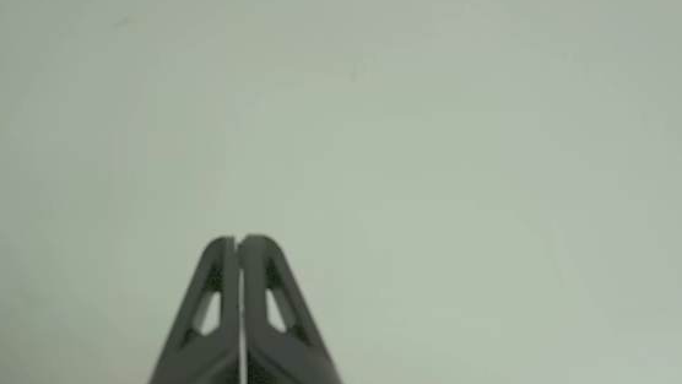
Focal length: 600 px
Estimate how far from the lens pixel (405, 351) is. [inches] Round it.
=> 34 inches
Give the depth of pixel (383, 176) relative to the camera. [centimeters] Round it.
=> 71 centimeters
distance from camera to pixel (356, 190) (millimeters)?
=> 711 millimeters
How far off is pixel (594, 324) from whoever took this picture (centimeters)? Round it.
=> 86 centimeters
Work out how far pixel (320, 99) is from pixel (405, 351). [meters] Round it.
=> 0.40 meters
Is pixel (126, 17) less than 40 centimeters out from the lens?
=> nope
